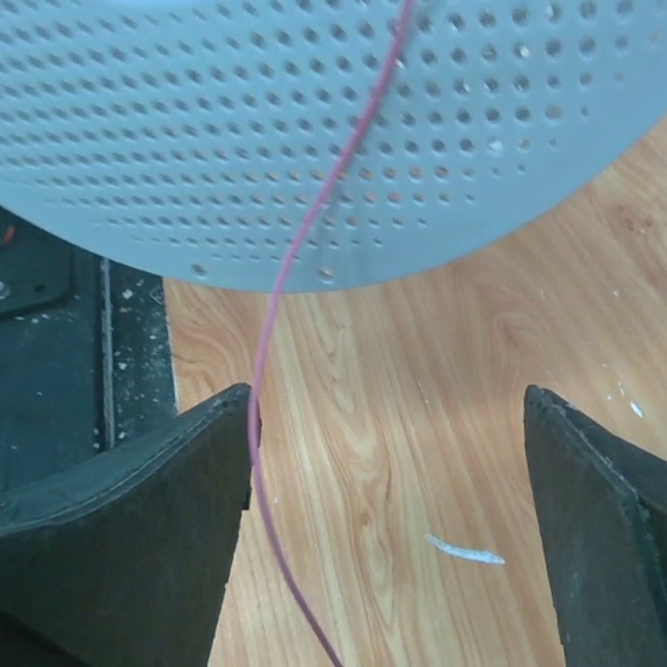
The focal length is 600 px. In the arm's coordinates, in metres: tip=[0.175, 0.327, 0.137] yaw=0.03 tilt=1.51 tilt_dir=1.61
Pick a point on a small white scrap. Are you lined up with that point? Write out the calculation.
Small white scrap: at (457, 552)
Spot straight below the gripper: (410, 551)
Error right in the picture ≈ 0.020 m
Error up in the picture ≈ 0.000 m
Picture right, in the arm's axes = (cos(yaw), sin(yaw)) = (cos(0.03), sin(0.03)) = (1.000, 0.030)
Picture up, in the arm's axes = (-sin(yaw), cos(yaw)) = (-0.030, 1.000)
Move = error right · picture right + error up · picture up = 0.020 · (1.000, 0.030) + 0.000 · (-0.030, 1.000) = (0.020, 0.001) m
Goal = tip + move = (0.175, 0.327) + (0.020, 0.001) = (0.195, 0.328) m
Distance to move = √(0.020² + 0.001²) = 0.02002 m
Lined up (within 0.02 m)? 0.02002 ≥ 0.02, so no
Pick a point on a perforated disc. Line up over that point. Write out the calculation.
Perforated disc: at (139, 118)
Spot straight below the gripper: (410, 551)
Error right in the picture ≈ -0.039 m
Error up in the picture ≈ 0.016 m
Picture right, in the arm's axes = (cos(yaw), sin(yaw)) = (cos(0.03), sin(0.03)) = (1.000, 0.030)
Picture up, in the arm's axes = (-sin(yaw), cos(yaw)) = (-0.030, 1.000)
Move = error right · picture right + error up · picture up = -0.039 · (1.000, 0.030) + 0.016 · (-0.030, 1.000) = (-0.039, 0.015) m
Goal = tip + move = (0.175, 0.327) + (-0.039, 0.015) = (0.136, 0.342) m
Distance to move = √((-0.039)² + 0.015²) = 0.042 m
Lined up to begin with (within 0.02 m)? 0.042 ≥ 0.02, so no
